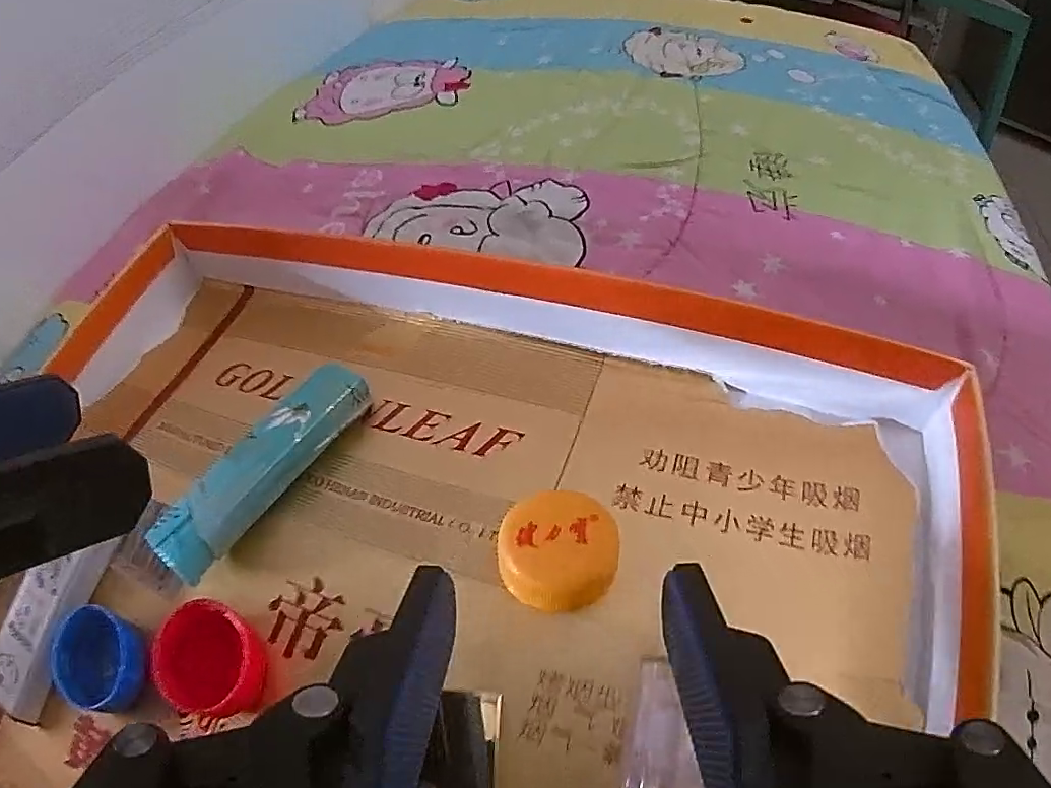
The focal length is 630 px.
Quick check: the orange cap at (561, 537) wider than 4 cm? No
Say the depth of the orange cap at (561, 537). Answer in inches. 5.7
